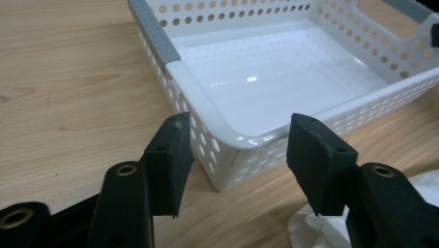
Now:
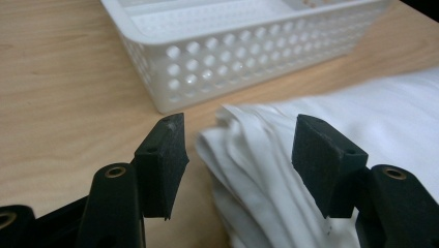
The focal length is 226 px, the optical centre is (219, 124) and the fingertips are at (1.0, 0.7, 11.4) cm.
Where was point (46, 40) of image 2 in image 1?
[73, 82]
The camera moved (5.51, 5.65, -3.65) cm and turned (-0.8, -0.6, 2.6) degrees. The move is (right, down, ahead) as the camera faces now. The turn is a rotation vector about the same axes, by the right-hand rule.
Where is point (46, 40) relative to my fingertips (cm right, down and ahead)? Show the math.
Same point in image 1: (73, 82)
Lens distortion: small
With the camera's turn undone = (73, 82) rotated by (0.8, 0.6, -2.6) degrees = (74, 86)
Disparity in y = 86 - 40 = 46 px
Pixels from centre = 86 - 124 = -38 px
Depth = (focal length · move down - pixels from centre · move ahead) / disparity = (226 · 5.65 - (-38) · (-3.65)) / 46 = (1276.9 - 138.7) / 46 = 1138.2 / 46 = 24.7 cm
Right of the camera ≈ -19.2 cm
Down from the camera ≈ -9.3 cm
Offset = (right, down, depth) - fingertips = (-19.2, -9.3, 24.7) - (1.0, 0.7, 11.4) = (-20.2, -10.0, 13.3) cm
Would closing now pinch that exact spot? no
